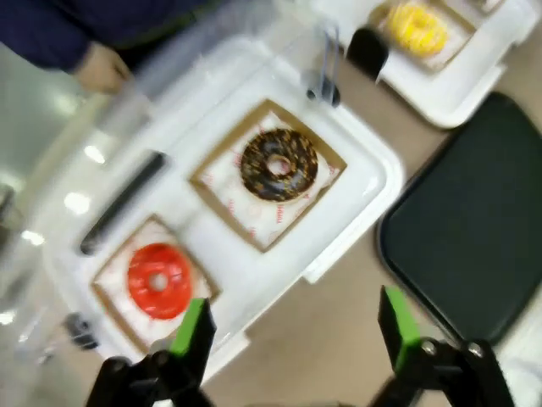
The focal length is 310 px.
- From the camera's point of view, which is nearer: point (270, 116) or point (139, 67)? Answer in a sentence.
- Point (270, 116) is the nearer one.
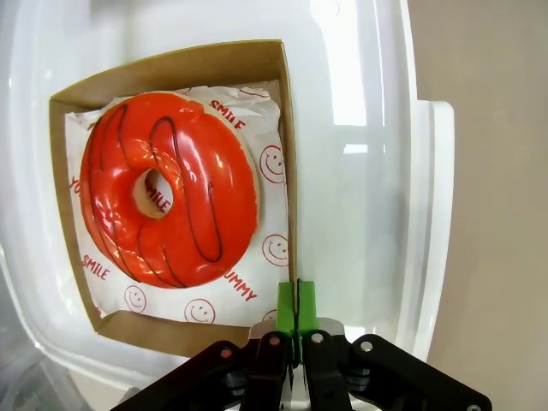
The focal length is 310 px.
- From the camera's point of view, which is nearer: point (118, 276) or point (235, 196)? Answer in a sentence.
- Point (235, 196) is the nearer one.
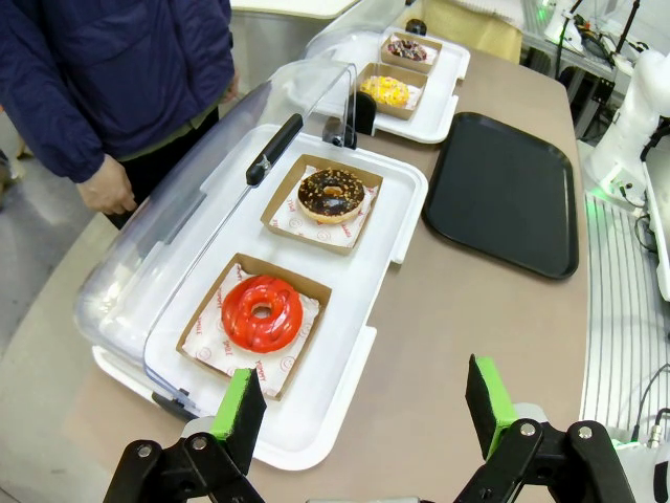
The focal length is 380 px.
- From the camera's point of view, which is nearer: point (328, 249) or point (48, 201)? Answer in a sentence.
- Point (328, 249) is the nearer one.
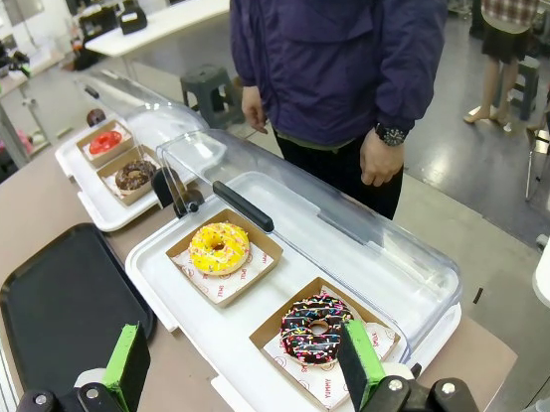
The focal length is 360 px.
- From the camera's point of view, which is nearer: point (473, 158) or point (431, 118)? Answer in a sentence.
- Point (473, 158) is the nearer one.
